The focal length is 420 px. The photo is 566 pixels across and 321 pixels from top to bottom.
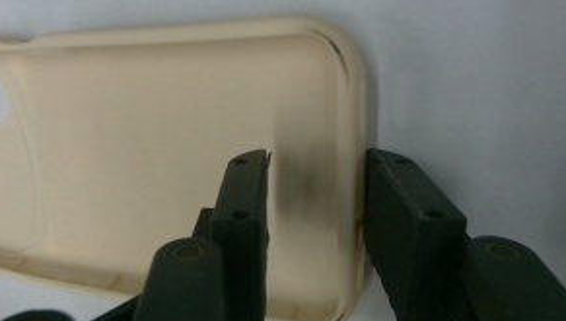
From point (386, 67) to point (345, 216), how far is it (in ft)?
0.132

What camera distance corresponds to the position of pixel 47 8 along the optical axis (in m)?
0.130

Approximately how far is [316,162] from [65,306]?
12.3cm

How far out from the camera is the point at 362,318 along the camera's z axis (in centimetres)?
12.2

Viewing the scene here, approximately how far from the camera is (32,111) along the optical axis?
0.143m

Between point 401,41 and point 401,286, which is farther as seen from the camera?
point 401,41

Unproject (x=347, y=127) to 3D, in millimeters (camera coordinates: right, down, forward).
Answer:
(16, -8, 107)

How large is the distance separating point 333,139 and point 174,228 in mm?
62

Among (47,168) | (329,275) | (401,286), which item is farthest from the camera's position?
(47,168)

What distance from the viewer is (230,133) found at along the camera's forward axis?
0.120m

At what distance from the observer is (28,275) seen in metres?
0.161

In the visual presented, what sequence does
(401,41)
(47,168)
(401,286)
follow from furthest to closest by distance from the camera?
1. (47,168)
2. (401,41)
3. (401,286)

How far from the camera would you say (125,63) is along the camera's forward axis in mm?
125

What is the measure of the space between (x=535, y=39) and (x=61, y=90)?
0.441ft

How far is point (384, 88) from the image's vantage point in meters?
0.103

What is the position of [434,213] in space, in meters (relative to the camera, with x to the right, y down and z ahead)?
(0.026, 0.009, 0.071)

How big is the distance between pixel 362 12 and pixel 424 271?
6.1 cm

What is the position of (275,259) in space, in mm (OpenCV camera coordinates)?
(-2, 30, 127)

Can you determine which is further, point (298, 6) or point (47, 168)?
point (47, 168)

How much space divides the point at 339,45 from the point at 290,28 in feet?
0.043

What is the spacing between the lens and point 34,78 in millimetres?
139

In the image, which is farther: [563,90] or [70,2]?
[70,2]

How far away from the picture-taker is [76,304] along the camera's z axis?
16.4 centimetres
